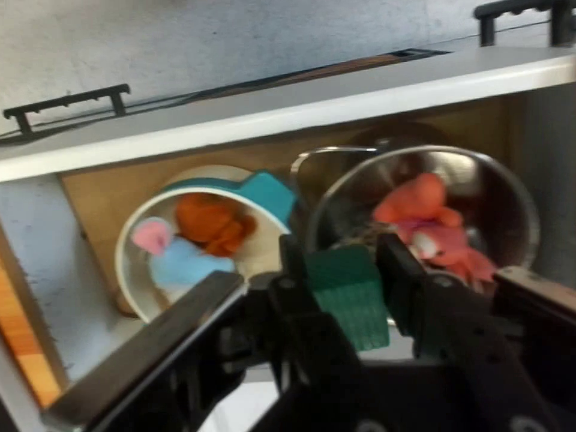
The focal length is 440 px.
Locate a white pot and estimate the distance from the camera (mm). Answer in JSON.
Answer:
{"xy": [263, 242], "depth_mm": 322}

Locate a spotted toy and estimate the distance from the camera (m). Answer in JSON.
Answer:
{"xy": [361, 234], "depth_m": 0.288}

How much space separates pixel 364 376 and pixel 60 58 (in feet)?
3.016

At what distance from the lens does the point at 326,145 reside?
30.2 cm

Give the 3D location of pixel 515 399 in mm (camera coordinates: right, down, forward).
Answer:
(39, 31, 76)

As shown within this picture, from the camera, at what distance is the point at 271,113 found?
24.0 cm

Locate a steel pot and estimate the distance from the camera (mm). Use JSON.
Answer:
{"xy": [465, 174], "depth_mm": 271}

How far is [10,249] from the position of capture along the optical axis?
281 mm

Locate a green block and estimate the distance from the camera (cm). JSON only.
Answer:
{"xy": [350, 302], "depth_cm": 15.0}

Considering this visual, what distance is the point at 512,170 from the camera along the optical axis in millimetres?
306

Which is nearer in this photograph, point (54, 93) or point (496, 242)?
point (496, 242)

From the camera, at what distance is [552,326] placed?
114 mm

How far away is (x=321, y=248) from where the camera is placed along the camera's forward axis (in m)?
0.275

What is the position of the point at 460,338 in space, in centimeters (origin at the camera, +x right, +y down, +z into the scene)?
(3.7, 2.6, 9.6)

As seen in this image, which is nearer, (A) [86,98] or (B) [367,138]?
(B) [367,138]

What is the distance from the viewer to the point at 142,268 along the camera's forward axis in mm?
306

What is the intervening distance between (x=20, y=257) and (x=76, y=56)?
657 millimetres

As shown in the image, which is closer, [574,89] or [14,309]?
[574,89]

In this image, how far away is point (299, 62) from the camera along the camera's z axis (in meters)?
0.788

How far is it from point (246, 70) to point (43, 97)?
408 millimetres

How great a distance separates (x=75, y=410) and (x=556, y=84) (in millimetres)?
261
